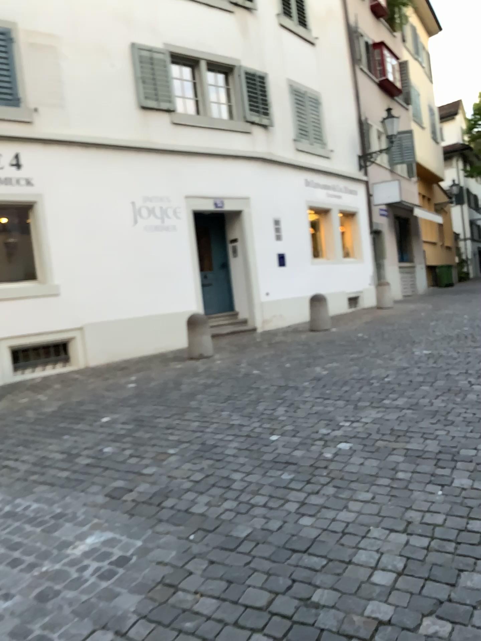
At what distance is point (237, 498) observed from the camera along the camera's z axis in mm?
3061

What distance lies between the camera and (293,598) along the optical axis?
7.00 ft

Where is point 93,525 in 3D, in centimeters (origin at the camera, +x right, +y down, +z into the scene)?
(-80, 115, 294)

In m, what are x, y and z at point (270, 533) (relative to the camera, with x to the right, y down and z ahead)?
(0.15, 1.07, 2.64)

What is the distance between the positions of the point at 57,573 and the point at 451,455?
91.5 inches

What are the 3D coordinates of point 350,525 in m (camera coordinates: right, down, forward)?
(0.54, 1.03, 2.63)

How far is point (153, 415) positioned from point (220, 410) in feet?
2.03

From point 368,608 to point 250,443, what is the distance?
1959 mm

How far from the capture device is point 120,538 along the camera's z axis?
2771 mm

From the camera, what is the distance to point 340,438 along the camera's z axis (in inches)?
151

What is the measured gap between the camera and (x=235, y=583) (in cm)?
227

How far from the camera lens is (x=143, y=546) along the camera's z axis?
2.66 m

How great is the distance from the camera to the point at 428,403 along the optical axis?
174 inches

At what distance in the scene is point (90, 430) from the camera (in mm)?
4660

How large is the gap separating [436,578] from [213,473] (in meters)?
1.61

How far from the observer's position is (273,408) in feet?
15.6
